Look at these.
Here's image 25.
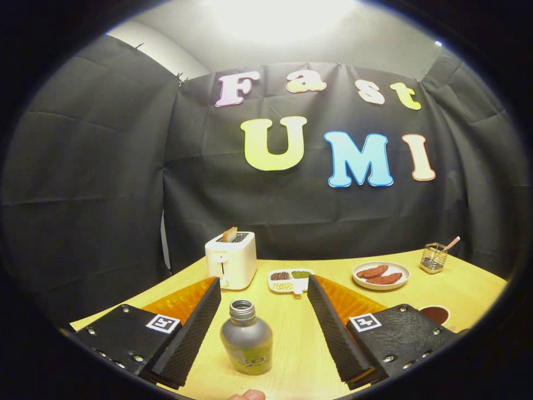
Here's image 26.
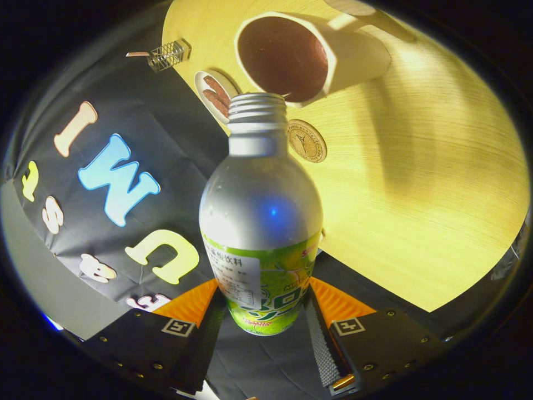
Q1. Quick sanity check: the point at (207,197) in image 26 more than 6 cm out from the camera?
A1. Yep

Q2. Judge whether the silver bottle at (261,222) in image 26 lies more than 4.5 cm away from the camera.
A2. Yep

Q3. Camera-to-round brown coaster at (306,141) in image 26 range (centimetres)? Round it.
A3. 31 cm

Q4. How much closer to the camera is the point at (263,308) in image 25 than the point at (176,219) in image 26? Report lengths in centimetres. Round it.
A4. 32 cm

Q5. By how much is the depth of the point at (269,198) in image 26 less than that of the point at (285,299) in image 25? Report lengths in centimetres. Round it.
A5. 33 cm

